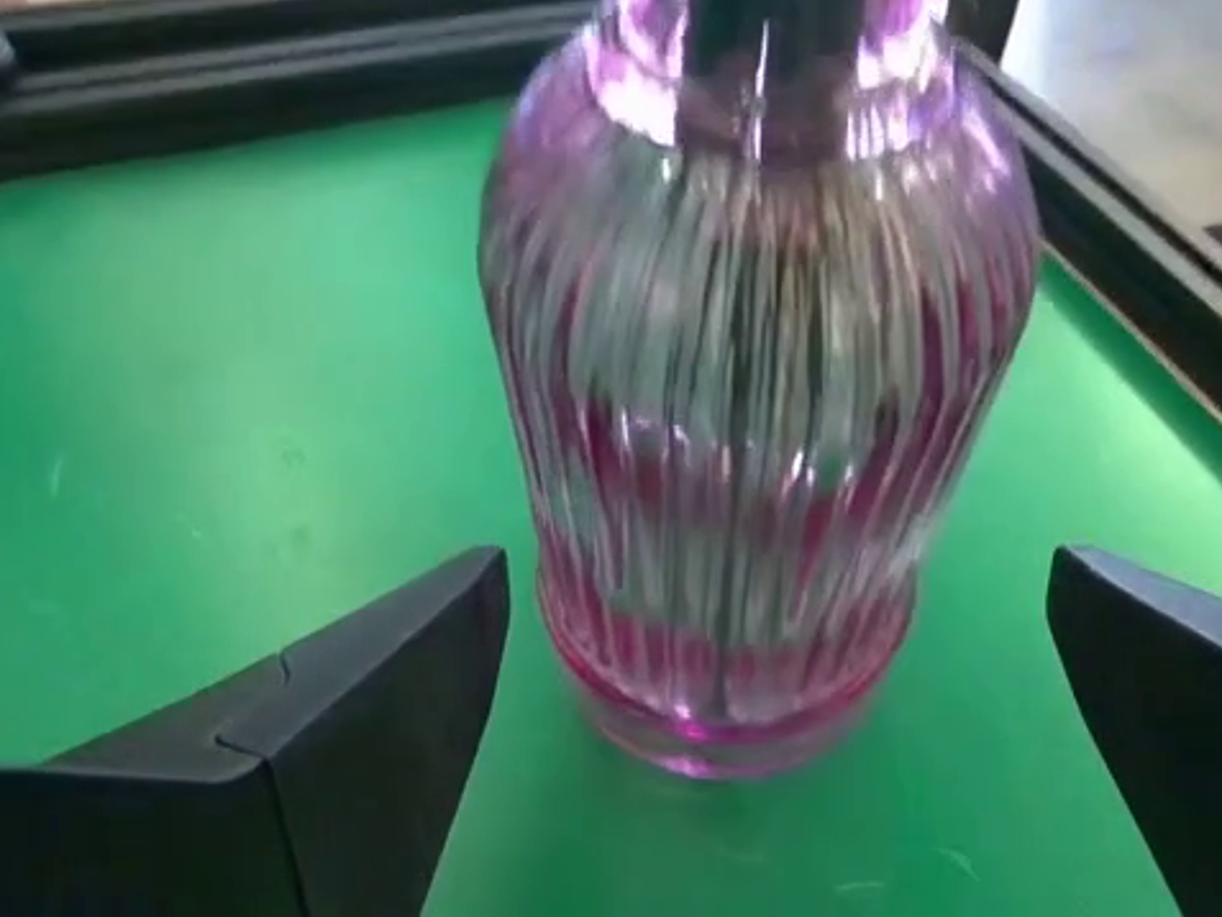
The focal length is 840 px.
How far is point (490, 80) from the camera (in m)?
0.261
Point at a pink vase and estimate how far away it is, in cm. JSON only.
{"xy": [762, 234], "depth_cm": 7.5}
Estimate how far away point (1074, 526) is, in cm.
17.1
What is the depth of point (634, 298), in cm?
7.7
